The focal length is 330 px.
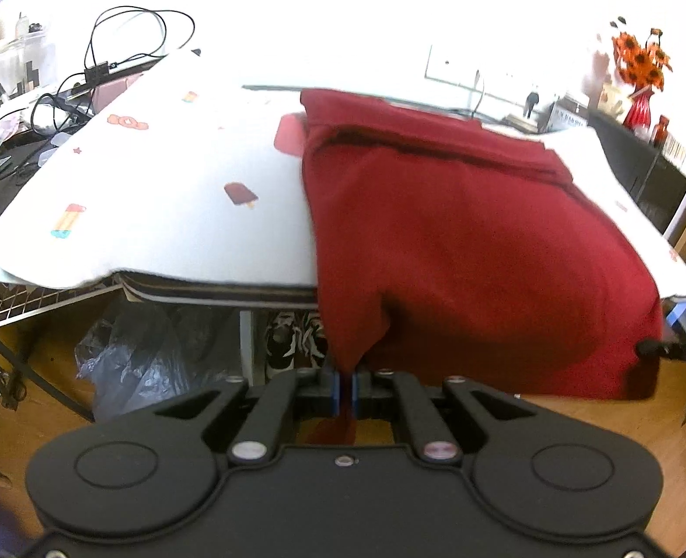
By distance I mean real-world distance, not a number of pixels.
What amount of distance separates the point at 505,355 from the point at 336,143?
0.254 metres

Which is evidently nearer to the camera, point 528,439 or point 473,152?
point 528,439

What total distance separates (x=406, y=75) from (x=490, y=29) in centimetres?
25.3

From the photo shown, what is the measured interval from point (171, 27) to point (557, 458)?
0.855 m

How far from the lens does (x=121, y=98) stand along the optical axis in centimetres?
32.5

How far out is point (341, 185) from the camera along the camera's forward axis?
249 mm

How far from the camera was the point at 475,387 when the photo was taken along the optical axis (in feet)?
0.296

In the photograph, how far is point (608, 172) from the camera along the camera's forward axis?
524mm

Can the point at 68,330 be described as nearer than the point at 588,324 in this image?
No

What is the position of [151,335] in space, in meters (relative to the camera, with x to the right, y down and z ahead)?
(-0.404, 0.118, 0.593)

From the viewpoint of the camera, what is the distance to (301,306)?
0.611 feet

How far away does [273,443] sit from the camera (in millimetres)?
63

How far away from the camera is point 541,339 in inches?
7.12

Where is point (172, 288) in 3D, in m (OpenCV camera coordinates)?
(-0.099, 0.005, 0.171)

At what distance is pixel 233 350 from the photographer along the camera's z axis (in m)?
0.677

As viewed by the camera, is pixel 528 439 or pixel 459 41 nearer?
pixel 528 439

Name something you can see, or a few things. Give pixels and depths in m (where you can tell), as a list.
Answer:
- red garment (453, 237)
- bench (177, 237): 0.195 m

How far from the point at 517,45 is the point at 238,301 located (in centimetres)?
84.7
